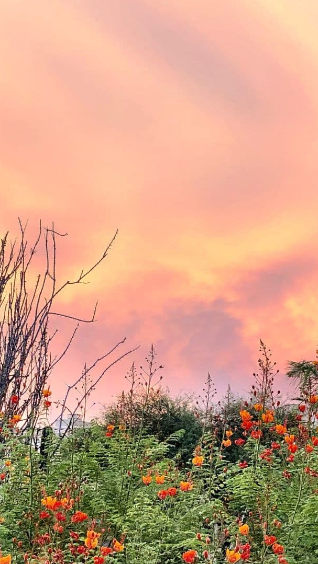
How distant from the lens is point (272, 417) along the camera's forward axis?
3.72 m

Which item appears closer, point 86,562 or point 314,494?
point 86,562

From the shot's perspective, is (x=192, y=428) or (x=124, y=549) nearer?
(x=124, y=549)

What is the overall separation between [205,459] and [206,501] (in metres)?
0.99

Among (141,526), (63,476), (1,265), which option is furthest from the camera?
(1,265)

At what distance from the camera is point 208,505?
365 centimetres

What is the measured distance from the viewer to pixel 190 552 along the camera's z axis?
91.9 inches

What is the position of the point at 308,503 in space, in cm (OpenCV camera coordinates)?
(66, 98, 349)

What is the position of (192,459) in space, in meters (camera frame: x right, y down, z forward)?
(0.17, 0.90, 3.94)

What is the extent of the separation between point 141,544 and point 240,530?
443 mm

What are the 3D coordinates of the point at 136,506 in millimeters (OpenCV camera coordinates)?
(-97, 957, 3309)

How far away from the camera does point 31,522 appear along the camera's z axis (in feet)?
11.2

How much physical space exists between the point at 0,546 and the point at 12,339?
10.9ft

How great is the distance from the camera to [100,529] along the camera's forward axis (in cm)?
311

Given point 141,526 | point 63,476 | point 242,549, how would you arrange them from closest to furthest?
point 242,549
point 141,526
point 63,476

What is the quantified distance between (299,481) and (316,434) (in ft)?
1.51

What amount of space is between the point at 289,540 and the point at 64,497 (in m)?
0.96

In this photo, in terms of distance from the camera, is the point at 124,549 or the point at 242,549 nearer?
the point at 242,549

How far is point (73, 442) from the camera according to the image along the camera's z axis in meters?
4.51

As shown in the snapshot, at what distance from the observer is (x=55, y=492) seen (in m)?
3.47

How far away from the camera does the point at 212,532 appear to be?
3.90m

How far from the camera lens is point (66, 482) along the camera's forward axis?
364 cm

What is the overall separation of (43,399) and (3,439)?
43cm
